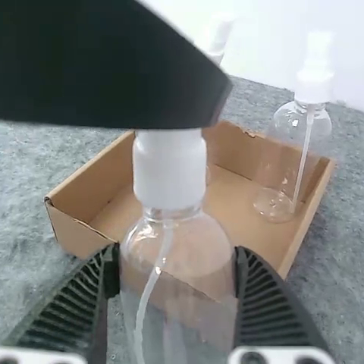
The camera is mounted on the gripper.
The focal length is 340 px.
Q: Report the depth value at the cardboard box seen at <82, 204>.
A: 278 millimetres.
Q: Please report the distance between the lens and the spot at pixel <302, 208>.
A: 329 millimetres.
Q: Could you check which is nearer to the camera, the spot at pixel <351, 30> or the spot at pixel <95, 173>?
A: The spot at pixel <95, 173>.
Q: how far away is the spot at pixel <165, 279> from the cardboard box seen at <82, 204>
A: 178 millimetres.
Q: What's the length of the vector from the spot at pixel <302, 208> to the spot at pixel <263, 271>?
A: 236 millimetres.
